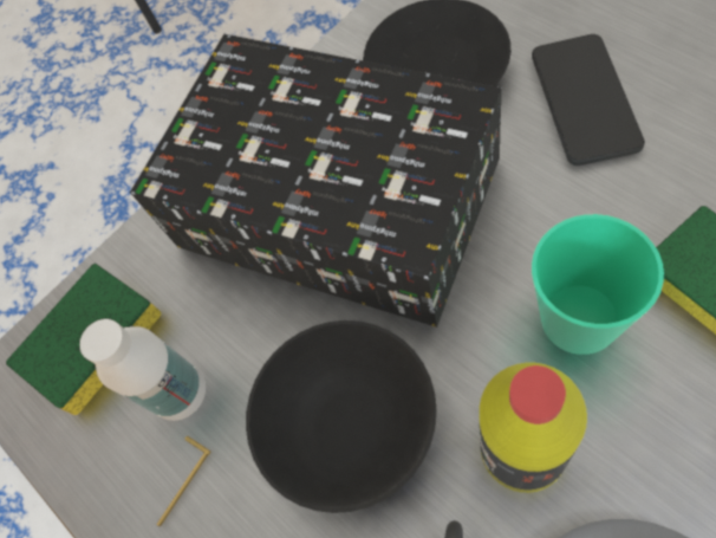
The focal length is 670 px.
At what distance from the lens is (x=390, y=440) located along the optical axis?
0.519m

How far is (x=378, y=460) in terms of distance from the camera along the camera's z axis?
51.4 cm

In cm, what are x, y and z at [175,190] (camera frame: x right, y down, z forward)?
(-14.6, -6.2, 54.4)

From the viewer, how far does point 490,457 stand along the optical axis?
0.437 metres

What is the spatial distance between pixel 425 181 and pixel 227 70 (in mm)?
214

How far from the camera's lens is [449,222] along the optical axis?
48.9 cm

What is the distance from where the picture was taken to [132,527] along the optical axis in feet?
1.736

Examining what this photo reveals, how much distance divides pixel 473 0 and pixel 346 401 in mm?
444

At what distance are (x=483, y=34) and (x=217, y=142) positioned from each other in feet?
0.970

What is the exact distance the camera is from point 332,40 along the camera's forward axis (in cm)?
72.0

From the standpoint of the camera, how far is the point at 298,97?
0.565 meters

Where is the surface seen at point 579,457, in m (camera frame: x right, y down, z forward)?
(0.164, 0.139, 0.495)

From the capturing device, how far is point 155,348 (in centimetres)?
49.0

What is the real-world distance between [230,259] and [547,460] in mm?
334

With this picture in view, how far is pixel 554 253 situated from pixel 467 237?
0.091 meters

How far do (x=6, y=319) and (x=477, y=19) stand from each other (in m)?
1.453

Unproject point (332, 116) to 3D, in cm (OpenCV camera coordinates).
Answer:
(-2.0, -12.4, 55.0)

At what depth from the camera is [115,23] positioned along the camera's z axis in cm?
208.6
